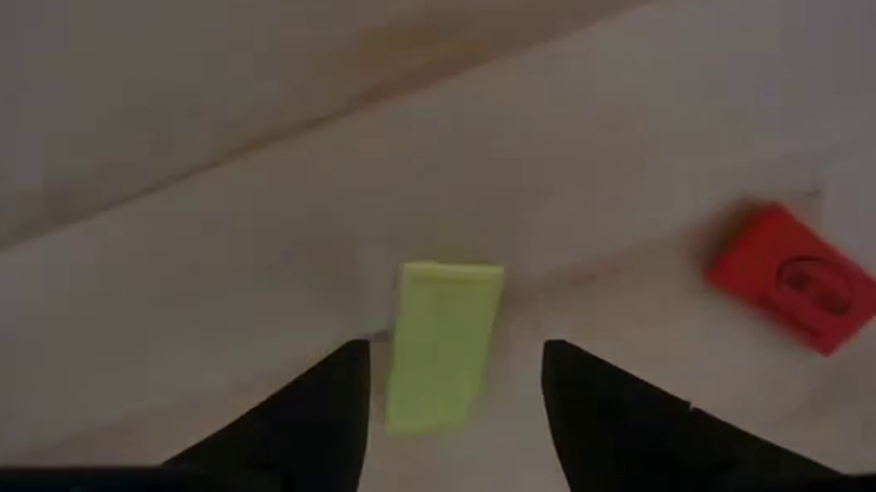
Prompt: If this photo were flipped top to bottom, would the yellow-green eraser at (450, 293) appear to the right or left of the red eraser at (782, 270)?
Response: left

Prompt: In a horizontally flipped print of this photo, which half, left or right, should you tell a friend to check for the red eraser at (782, 270)?
Response: left

